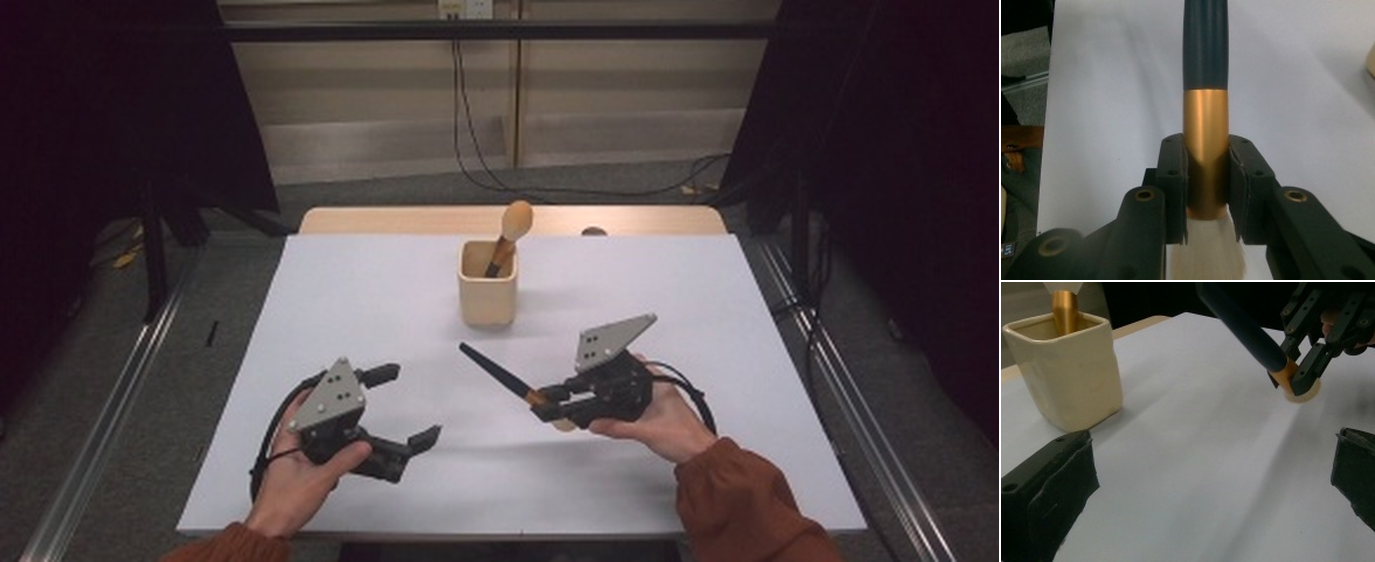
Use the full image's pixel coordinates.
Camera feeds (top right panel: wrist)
Query: the depth at point [1048, 49] (cm)? Number only.
Result: 137.3
Query: Relative to the camera, is the copper ferrule at [1205, 140] nearer than point [1370, 67]?
Result: yes
Query: How long would a straight line from the copper ferrule at [1205, 140] to point [1004, 42] be (cm)? Number only.
Result: 185.4
Query: Which has the larger depth value, point [1004, 42] or point [1075, 73]?
Result: point [1004, 42]
